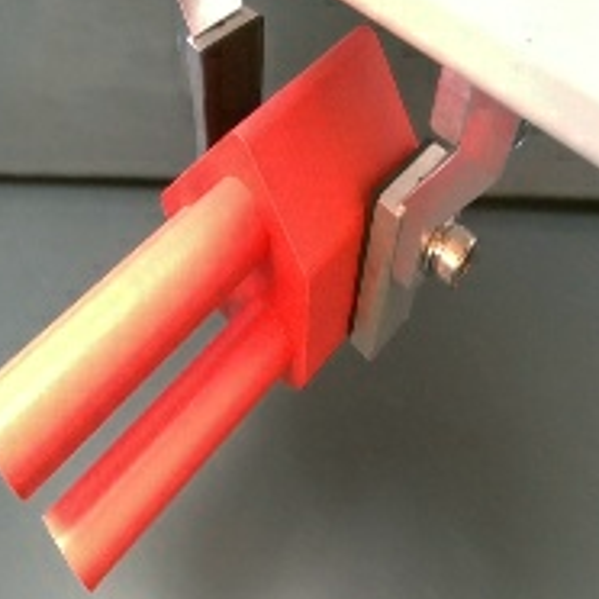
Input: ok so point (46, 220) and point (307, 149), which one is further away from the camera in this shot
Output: Point (46, 220).
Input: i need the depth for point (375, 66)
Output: About 13.3 cm.
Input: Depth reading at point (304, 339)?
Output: About 13.1 cm.
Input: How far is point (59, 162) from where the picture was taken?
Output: About 27.8 cm.
